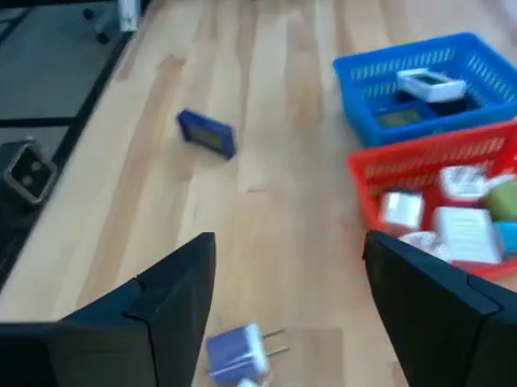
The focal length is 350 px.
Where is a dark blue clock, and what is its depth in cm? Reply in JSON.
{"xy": [207, 132], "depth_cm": 34.5}
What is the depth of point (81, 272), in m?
0.295
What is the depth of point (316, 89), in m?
0.413
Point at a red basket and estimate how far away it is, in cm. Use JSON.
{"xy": [504, 146], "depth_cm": 29.1}
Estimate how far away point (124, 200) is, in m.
0.337
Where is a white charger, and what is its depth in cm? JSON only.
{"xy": [434, 87], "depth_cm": 31.9}
